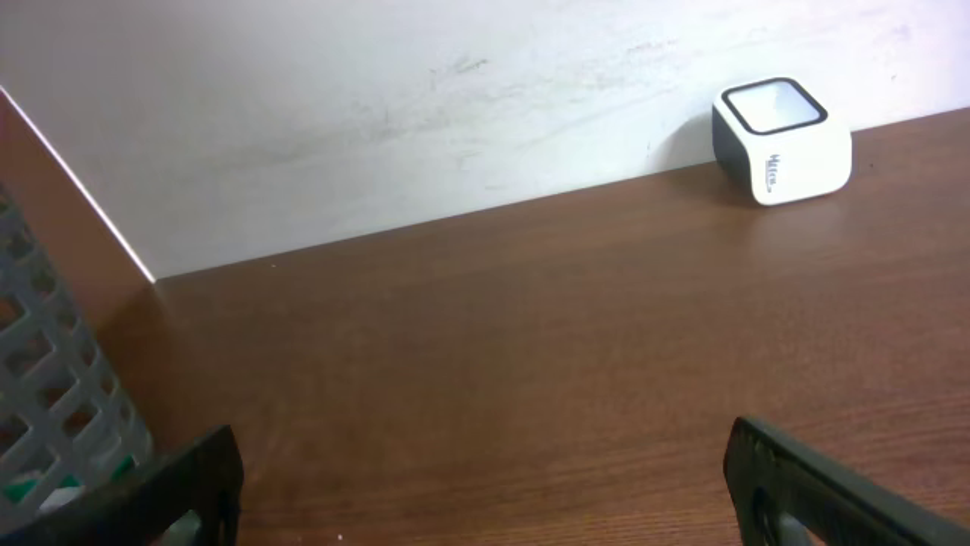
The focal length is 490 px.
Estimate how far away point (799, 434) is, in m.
0.266
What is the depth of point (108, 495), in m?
0.066
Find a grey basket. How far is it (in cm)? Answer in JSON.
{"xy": [76, 439], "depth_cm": 26.2}
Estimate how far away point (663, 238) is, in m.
0.469
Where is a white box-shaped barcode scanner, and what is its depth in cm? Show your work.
Pixel: (782, 141)
Edges: (715, 154), (845, 125)
Size in the image = sqrt((845 - 715)^2 + (154 - 125)^2) = 133 px
Real size: about 12.6 cm
Depth = focal length * real size / size in the image = 490 * 12.6 / 133 = 46.4 cm
